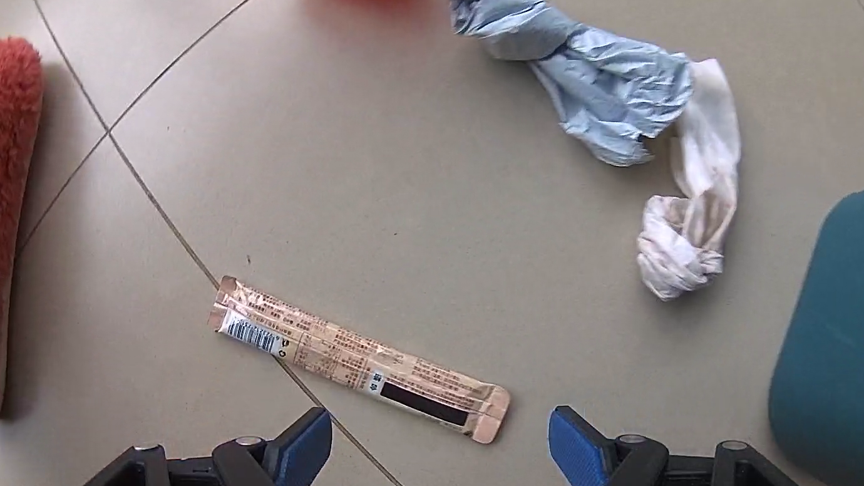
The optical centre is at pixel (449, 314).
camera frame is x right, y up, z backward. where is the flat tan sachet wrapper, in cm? [-4.2, -2.6, -22.3]
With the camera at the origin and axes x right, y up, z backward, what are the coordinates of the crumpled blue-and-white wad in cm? [7.8, 10.0, -19.4]
